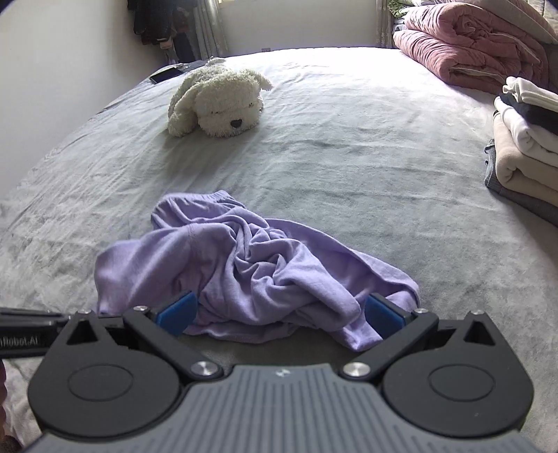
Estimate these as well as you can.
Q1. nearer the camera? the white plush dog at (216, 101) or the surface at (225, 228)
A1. The surface at (225, 228)

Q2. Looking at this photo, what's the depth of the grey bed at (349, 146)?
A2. 14.5 in

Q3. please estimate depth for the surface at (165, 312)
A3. 3.9 in

